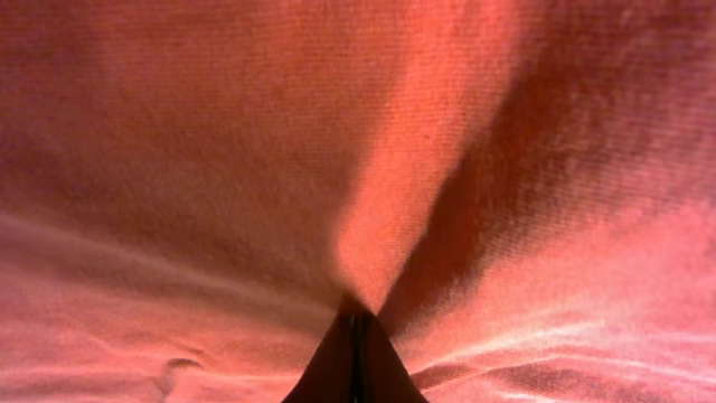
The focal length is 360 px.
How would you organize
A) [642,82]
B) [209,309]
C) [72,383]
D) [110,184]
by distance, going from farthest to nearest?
[72,383] > [209,309] > [110,184] > [642,82]

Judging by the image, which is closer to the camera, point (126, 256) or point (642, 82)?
point (642, 82)

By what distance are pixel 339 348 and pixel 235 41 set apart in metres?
0.058

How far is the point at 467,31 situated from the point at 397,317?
6.3cm

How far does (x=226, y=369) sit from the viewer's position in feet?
0.367

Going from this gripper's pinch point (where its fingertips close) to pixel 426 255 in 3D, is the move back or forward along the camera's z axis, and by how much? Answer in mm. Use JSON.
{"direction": "back", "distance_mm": 20}

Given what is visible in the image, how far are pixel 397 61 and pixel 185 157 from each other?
0.041m

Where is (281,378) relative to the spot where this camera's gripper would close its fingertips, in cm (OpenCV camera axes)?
(-2.2, 2.0, 1.6)

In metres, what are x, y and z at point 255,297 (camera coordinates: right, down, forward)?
(-0.025, 0.024, 0.090)

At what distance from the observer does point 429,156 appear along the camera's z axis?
62 mm

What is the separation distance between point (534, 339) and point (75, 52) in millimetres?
103

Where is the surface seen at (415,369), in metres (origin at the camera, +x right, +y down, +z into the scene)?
(0.016, 0.045, 0.096)

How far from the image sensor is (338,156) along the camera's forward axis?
62mm

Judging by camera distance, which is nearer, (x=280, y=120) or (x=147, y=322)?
(x=280, y=120)

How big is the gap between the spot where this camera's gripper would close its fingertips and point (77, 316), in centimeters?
8.0

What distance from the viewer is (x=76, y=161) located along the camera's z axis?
0.225ft

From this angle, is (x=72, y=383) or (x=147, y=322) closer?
(x=147, y=322)

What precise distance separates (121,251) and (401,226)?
65mm

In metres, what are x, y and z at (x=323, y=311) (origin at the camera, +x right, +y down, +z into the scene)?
(-0.008, 0.028, 0.091)

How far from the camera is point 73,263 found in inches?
3.49

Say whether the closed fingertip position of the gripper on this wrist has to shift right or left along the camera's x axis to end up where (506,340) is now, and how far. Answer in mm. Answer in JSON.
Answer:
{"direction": "right", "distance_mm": 35}

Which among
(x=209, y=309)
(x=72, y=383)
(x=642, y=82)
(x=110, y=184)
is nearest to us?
(x=642, y=82)

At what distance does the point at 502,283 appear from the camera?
0.227 feet

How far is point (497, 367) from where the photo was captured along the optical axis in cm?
9.5

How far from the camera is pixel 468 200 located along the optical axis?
0.212 ft

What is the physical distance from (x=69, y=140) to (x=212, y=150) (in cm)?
2.7

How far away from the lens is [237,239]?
0.254ft
